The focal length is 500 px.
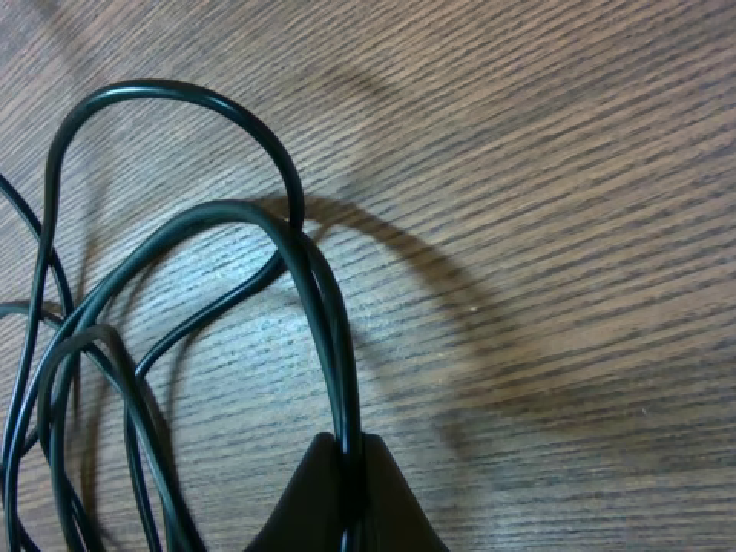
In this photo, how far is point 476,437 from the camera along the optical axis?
109 mm

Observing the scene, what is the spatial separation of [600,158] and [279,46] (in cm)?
8.0

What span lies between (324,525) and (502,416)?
57 mm

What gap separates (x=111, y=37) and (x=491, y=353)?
0.144 meters

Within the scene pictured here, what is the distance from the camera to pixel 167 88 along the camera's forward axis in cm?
12.5

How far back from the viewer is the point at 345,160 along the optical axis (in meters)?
0.118

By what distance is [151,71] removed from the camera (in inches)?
5.62

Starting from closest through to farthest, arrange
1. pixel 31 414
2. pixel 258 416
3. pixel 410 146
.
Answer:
pixel 410 146 < pixel 258 416 < pixel 31 414

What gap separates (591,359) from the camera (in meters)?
0.099

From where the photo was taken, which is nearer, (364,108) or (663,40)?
(663,40)

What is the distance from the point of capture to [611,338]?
0.318 feet

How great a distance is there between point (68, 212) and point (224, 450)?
96 millimetres

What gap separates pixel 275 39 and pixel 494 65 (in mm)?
56

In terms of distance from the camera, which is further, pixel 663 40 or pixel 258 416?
pixel 258 416

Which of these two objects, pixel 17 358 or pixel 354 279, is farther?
pixel 17 358

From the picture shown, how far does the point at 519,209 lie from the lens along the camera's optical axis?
102mm

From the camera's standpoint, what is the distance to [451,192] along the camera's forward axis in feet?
0.354

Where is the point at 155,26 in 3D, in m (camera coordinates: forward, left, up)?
(0.141, 0.061, 0.072)

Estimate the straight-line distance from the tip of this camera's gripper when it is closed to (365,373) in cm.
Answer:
2.8

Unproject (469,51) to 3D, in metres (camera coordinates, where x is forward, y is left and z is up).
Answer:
(0.104, -0.021, 0.047)

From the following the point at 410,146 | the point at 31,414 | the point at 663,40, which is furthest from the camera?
the point at 31,414

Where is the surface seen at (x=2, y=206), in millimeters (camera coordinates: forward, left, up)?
(180, 137, 26)

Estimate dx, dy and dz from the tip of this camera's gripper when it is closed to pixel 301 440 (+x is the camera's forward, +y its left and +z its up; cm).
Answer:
(3.4, 1.4, -0.8)

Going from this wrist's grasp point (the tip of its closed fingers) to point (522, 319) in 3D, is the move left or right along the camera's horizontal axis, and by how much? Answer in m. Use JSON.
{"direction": "right", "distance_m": 0.035}

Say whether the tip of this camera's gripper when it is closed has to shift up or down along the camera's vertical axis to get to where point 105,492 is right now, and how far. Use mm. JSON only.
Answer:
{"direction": "down", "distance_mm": 39}

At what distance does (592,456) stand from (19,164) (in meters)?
0.201

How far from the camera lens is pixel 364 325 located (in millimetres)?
119
